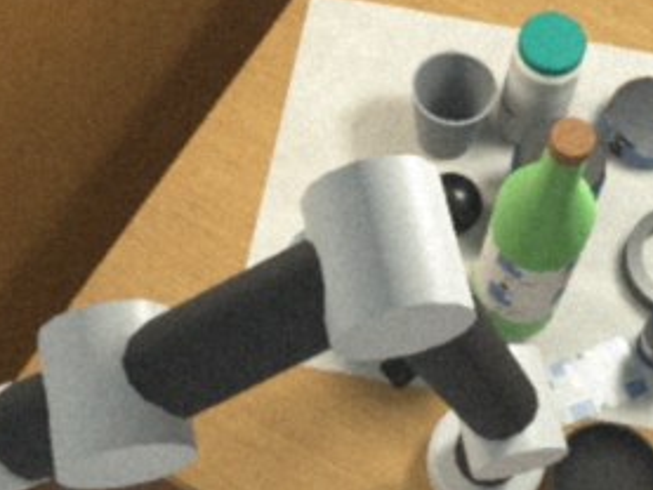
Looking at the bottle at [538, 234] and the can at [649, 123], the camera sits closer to the bottle.
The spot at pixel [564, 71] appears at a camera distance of 1.130 meters.
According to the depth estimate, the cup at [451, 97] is 1.243 meters from the camera.
